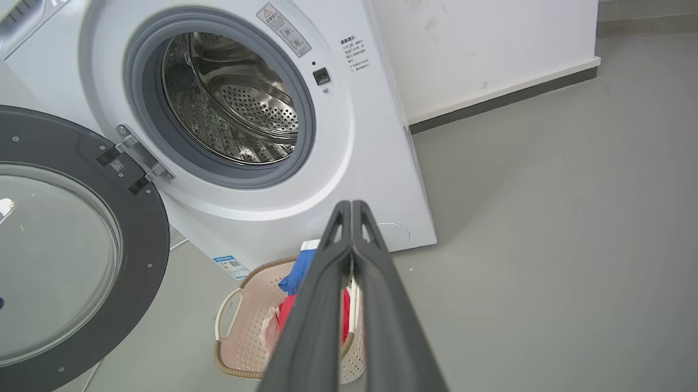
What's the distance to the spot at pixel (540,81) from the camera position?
It's roughly 918mm from the lens.
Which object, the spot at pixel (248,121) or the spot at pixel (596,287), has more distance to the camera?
The spot at pixel (248,121), I'd say.
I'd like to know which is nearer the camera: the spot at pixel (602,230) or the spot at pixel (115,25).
The spot at pixel (115,25) is in front.
